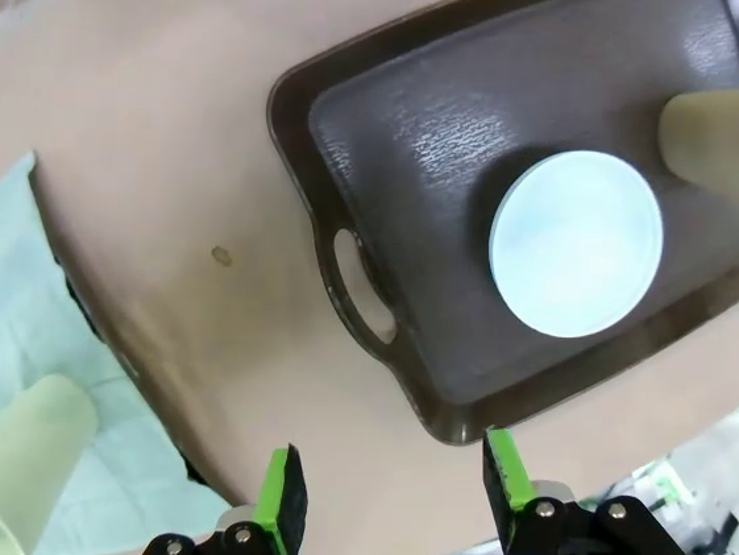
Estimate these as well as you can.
Camera-to-surface at (621, 144) range? Give it in millimeters.
=> 297
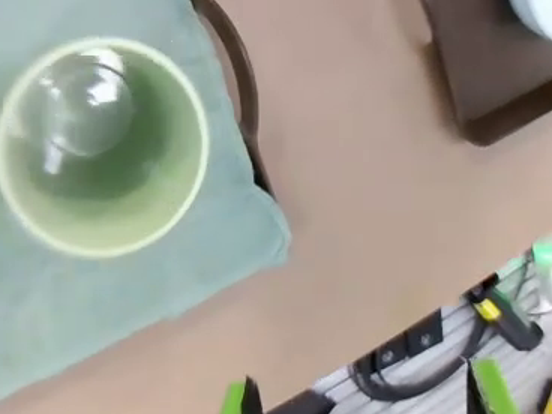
Camera-to-surface at (266, 33) range? Give it in millimeters.
=> 390
